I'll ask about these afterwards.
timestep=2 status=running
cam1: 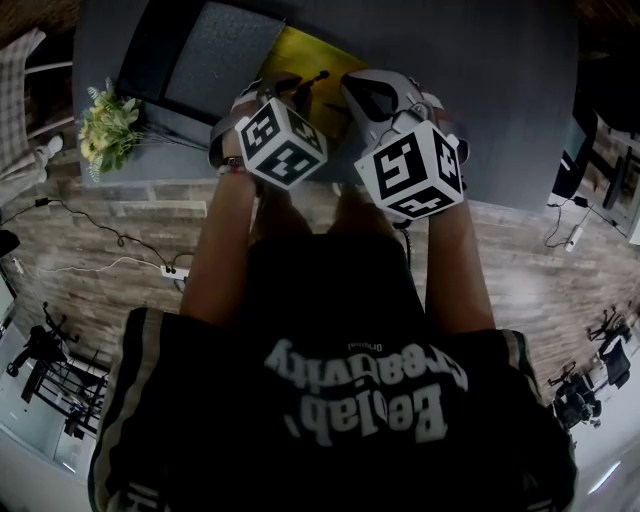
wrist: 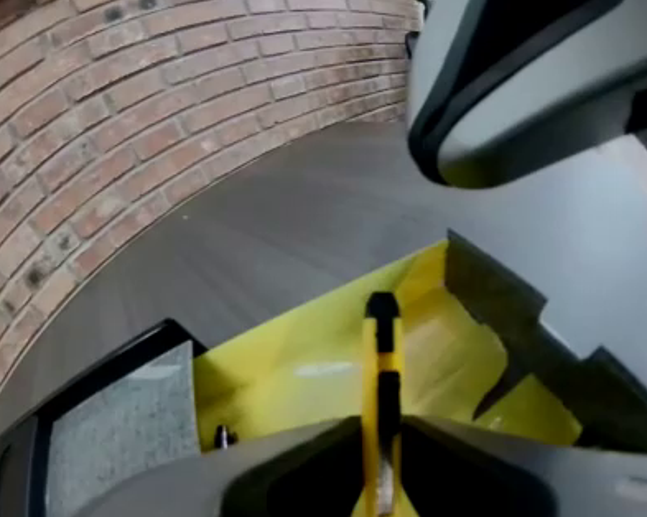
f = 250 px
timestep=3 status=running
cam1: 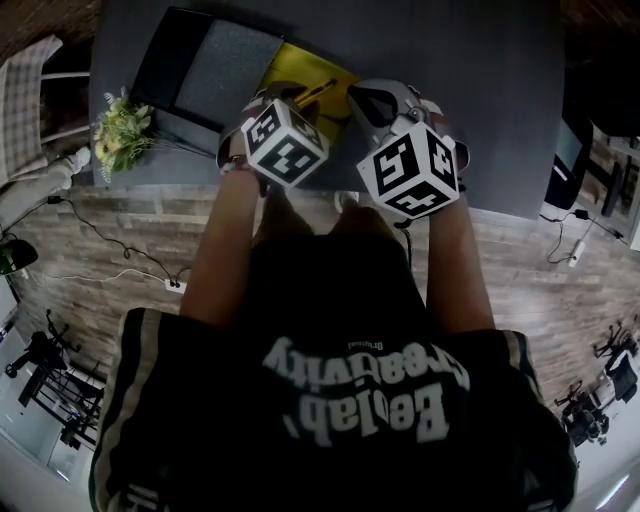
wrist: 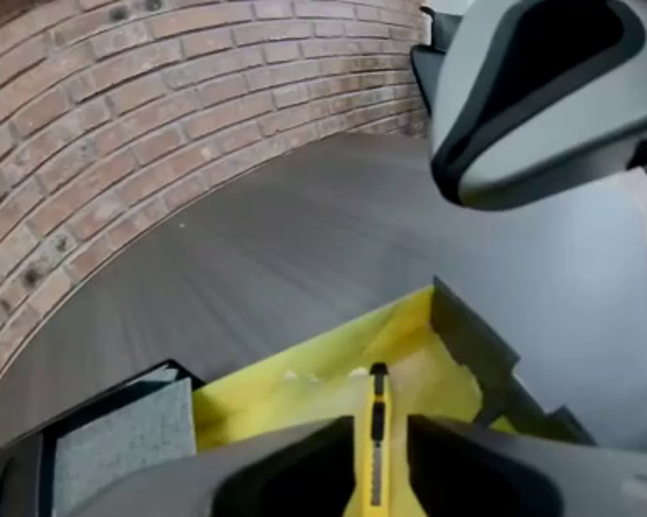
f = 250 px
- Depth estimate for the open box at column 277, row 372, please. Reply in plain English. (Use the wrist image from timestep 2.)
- That's 165 mm.
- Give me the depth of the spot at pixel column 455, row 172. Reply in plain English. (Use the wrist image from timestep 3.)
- I'd estimate 71 mm.
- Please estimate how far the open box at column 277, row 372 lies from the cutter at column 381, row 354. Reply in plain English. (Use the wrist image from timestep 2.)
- Roughly 96 mm in a straight line.
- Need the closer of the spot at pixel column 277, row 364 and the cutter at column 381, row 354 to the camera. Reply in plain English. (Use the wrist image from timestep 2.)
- Should be the cutter at column 381, row 354.
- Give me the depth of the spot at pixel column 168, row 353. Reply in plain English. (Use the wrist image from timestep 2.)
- The depth is 130 mm.
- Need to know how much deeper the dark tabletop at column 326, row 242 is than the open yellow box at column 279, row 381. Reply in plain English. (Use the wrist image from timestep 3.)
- Just about 161 mm.
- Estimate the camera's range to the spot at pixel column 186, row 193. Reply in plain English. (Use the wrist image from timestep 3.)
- 571 mm, roughly.
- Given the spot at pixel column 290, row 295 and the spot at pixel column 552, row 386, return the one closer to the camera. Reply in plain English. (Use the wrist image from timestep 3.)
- The spot at pixel column 552, row 386 is closer to the camera.
